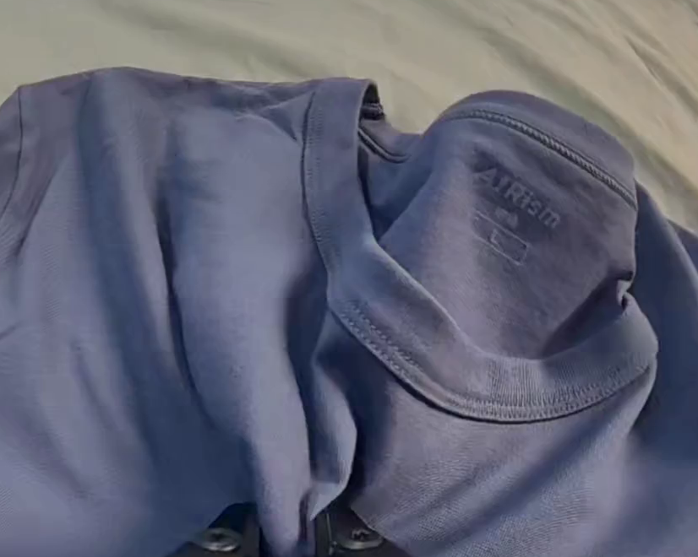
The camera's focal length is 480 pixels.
The distance from the camera to the spot at column 459, row 311 comes out to 11.8 cm.
From the spot at column 670, row 79 to the spot at column 493, row 340 it is 31.8 cm.
Taking depth into account, the spot at column 459, row 311 and the spot at column 21, row 386 are 11.8 cm apart.
The segment joining the spot at column 495, row 6 and the spot at column 596, row 442 has a length of 30.4 cm.
The estimated depth of the spot at column 495, row 6 from the camera is 30.2 cm.
The camera is separated from the spot at column 596, row 442 by 11.6 cm.
The distance between the lens and the spot at column 493, row 340 is 12.0 cm.
